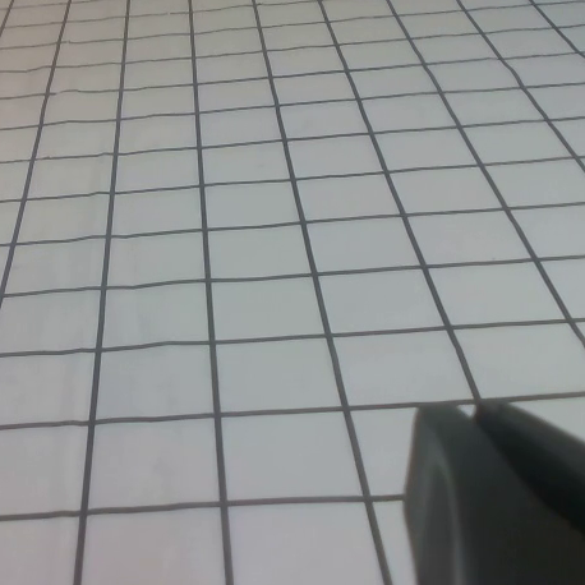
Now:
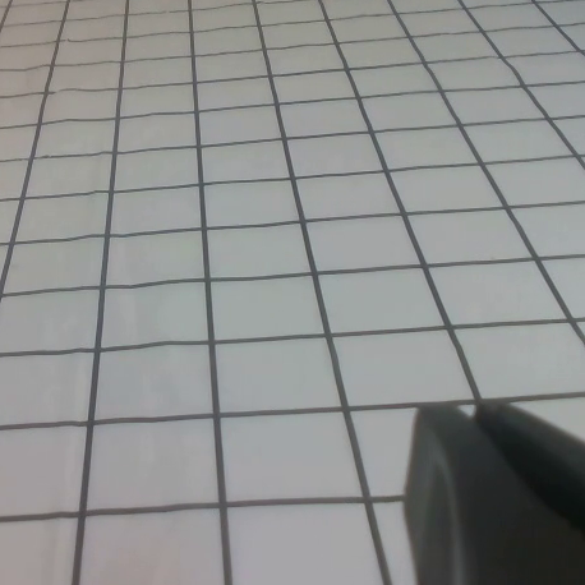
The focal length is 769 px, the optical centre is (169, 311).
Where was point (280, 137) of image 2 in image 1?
[280, 138]
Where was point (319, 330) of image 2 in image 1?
[320, 330]
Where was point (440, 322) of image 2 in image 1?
[439, 322]
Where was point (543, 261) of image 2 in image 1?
[542, 262]
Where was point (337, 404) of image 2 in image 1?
[338, 403]
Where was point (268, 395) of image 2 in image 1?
[269, 395]
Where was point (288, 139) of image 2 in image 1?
[288, 141]
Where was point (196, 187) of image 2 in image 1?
[196, 188]
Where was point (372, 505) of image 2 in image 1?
[372, 504]
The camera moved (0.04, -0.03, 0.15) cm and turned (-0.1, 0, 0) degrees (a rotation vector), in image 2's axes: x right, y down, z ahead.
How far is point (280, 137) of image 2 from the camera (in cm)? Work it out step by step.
Same point in image 1: (280, 138)
Lens distortion: small
With the camera's turn undone = (280, 138) rotated by (0.1, 0, 0) degrees = (280, 137)
Shift in x = 280 − 280 = 0 px, too small to triangulate
Depth by eye ≈ 43.9 cm
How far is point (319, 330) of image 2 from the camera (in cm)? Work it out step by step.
Same point in image 1: (320, 330)
Lens distortion: small
With the camera's turn undone = (320, 330) rotated by (0.1, 0, 0) degrees = (320, 329)
Shift in x = 320 − 319 = 1 px, too small to triangulate
Depth by eye ≈ 32.1 cm
